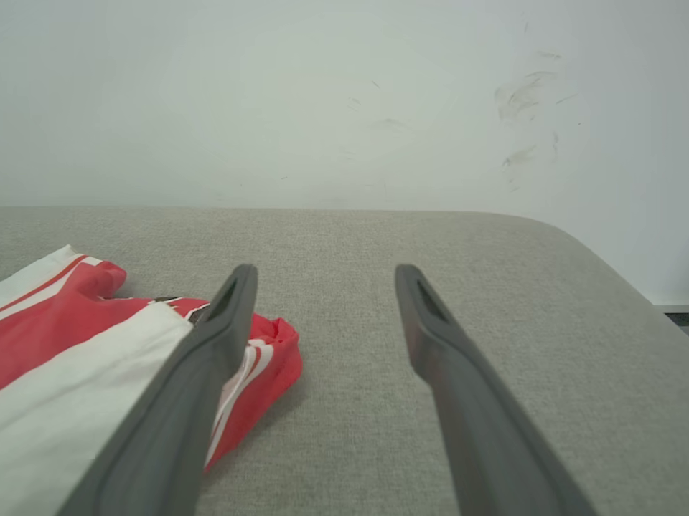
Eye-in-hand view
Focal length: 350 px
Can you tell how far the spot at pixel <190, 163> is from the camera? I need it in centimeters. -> 53.2 cm
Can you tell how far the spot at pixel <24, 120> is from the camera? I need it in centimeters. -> 47.9 cm
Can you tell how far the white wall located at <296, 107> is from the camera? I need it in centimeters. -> 49.9 cm
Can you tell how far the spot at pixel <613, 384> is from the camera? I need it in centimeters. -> 22.6 cm
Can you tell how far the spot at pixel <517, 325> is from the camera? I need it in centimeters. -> 26.3 cm
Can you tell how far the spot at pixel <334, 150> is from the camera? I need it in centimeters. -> 53.5 cm
